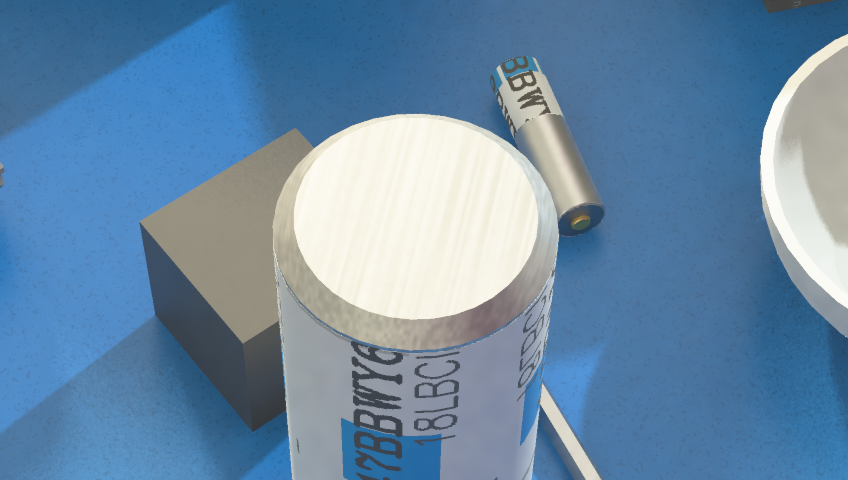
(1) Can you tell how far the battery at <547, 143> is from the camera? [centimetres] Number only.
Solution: 56.0
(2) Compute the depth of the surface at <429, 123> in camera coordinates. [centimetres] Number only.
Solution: 41.3
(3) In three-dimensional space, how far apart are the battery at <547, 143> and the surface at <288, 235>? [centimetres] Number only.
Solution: 17.1
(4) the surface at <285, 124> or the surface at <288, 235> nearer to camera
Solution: surface at <288, 235>
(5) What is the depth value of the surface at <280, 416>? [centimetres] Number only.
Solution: 53.1
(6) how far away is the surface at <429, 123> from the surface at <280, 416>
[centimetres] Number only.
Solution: 13.9
